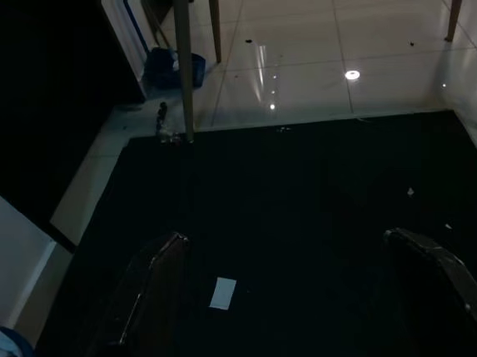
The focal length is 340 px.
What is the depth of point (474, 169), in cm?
103.0
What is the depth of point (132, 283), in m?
0.078
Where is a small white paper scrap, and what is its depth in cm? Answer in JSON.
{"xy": [225, 286], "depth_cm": 91.6}
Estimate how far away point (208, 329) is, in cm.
85.3
